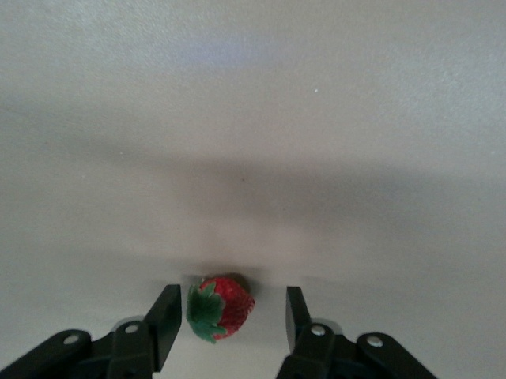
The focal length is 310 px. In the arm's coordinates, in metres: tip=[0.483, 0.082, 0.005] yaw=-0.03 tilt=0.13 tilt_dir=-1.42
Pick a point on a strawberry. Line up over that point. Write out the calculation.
Strawberry: at (220, 305)
Going straight down, the gripper lands at: (234, 301)
Error right in the image ≈ -0.007 m
Error up in the image ≈ 0.006 m
Image right, in the arm's axes = (cos(yaw), sin(yaw)) = (cos(-0.03), sin(-0.03)) = (1.000, -0.030)
Image up, in the arm's axes = (-sin(yaw), cos(yaw)) = (0.030, 1.000)
Move = error right × image right + error up × image up = -0.007 × (1.000, -0.030) + 0.006 × (0.030, 1.000) = (-0.007, 0.006) m
Target = tip + move = (0.483, 0.082) + (-0.007, 0.006) = (0.476, 0.088) m
Distance to move = √((-0.007)² + 0.006²) = 0.009 m
Already lined up (within 0.02 m)? 0.009 < 0.02, so yes
